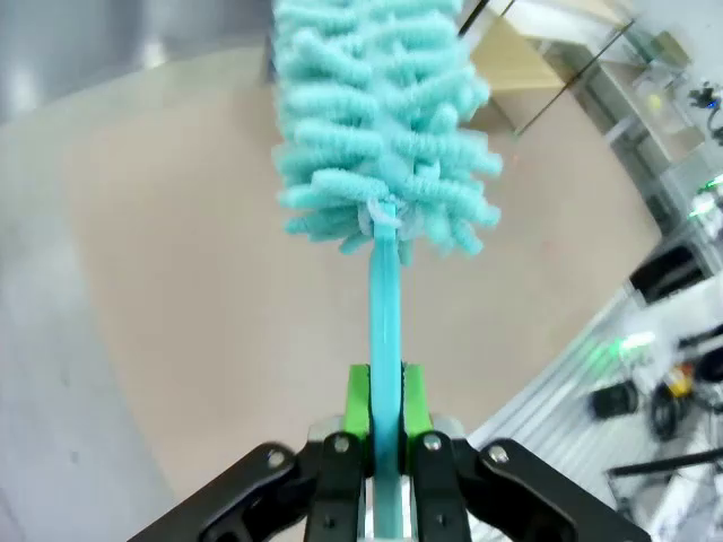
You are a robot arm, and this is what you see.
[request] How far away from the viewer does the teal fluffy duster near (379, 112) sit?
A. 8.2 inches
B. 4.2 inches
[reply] B.
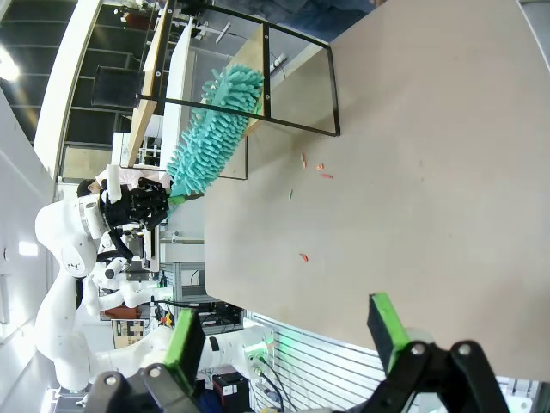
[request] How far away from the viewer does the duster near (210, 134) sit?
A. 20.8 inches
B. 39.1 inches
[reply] A.
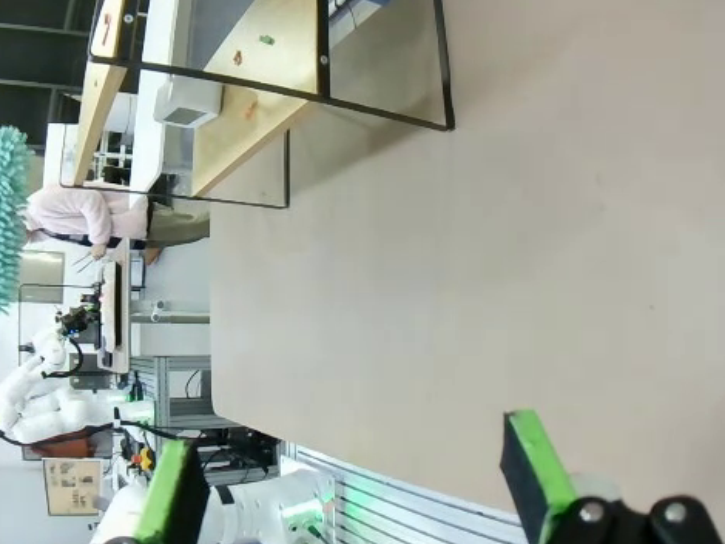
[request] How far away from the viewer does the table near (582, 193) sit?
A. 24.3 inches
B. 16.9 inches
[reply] B.
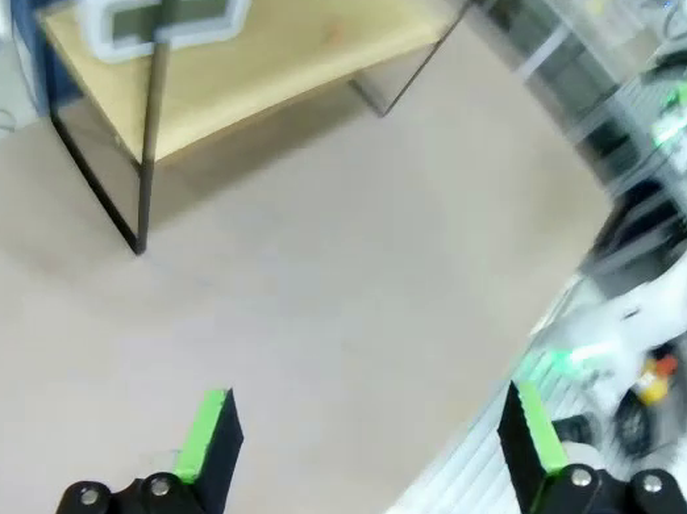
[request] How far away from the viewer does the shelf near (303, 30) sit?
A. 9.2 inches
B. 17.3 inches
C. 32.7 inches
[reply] B.
